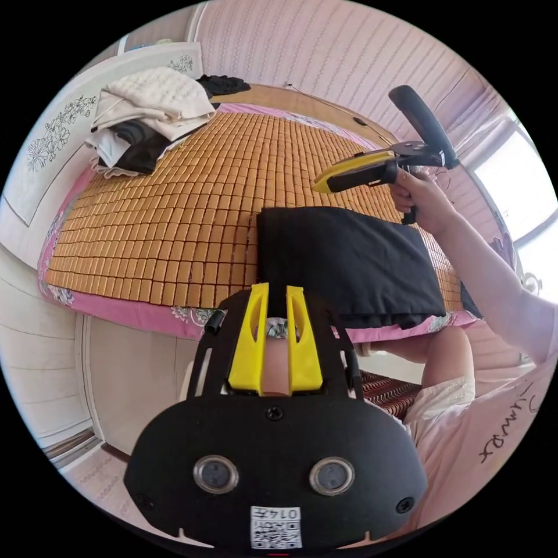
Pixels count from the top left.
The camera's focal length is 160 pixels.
Question: Say the depth of the point at (x=267, y=235). Use centimeters.
Answer: Approx. 26.4cm

Question: Determine whether the point at (x=254, y=231) or the point at (x=254, y=360) is closer to the camera.
Answer: The point at (x=254, y=360)

Question: What's the distance between the point at (x=254, y=360) and the point at (x=308, y=378), in centimeters?
Answer: Approx. 2.5cm

Question: Give me the depth of the point at (x=374, y=356). Use centimeters.
Answer: Approx. 87.3cm

Question: What's nearer the camera in this picture, the point at (x=233, y=173) or the point at (x=308, y=378)?
Answer: The point at (x=308, y=378)

